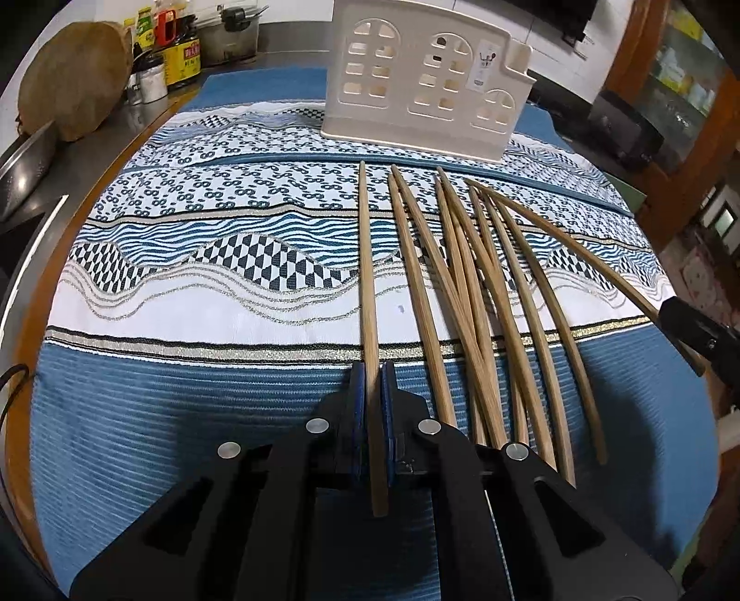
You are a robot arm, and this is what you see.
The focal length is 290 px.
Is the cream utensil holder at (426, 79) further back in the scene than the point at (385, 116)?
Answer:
No
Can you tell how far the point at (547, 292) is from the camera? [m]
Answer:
About 0.171 metres from the camera.
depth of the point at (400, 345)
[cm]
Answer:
I'd estimate 13.9 centimetres.
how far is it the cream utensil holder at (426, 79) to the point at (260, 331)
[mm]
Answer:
The distance is about 231 millimetres.
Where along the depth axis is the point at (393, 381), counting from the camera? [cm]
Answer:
Close to 10.8 centimetres.
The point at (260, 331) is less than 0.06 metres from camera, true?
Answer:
No
